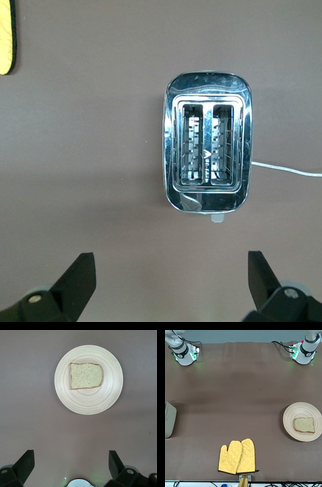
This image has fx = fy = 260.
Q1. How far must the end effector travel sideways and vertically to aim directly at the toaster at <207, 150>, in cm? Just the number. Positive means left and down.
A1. [-4.6, -4.6]

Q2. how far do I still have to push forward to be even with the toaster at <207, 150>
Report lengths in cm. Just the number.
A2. 29.5

